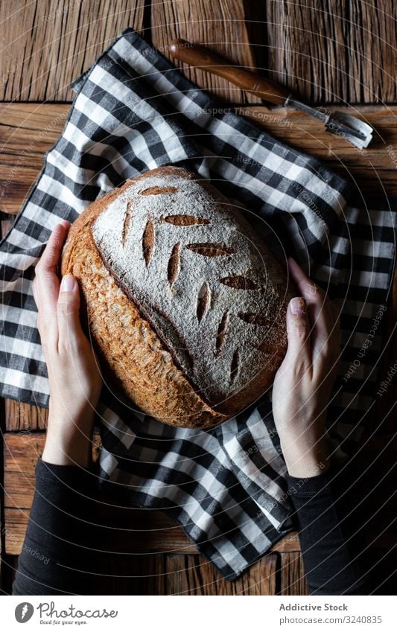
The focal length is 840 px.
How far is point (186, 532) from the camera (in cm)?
83.3
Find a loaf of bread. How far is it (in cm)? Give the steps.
Position in the image: (179, 296)
Endpoints: (126, 182), (233, 412)
Size in the image = √((233 - 126)² + (412 - 182)²) = 254 px
Real size ≈ 22.5 cm
Depth = focal length · real size / size in the image = 840 · 22.5 / 254 = 74.4 cm
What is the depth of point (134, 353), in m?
0.732
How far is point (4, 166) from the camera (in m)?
0.839
